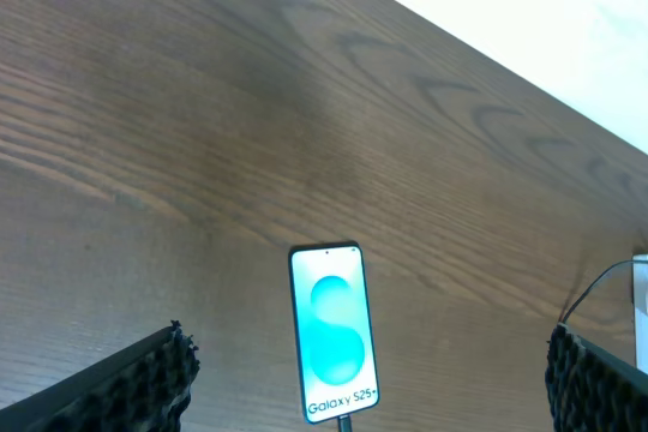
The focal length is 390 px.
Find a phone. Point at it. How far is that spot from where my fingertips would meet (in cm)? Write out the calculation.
Where the fingertips would meet: at (371, 354), depth ≈ 9.5 cm
Phone: at (330, 300), depth ≈ 37.4 cm
Ahead = object depth − fingertip depth = 37.4 − 9.5 = 27.9 cm
Right of the fingertips ≈ -4.2 cm
Down from the fingertips ≈ 4.7 cm
Distance = √(ahead² + right² + down²) = √(27.9² + (-4.2)² + 4.7²) = 28.6 cm
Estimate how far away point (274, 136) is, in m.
0.389
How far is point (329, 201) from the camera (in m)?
0.404
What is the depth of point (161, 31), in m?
0.358
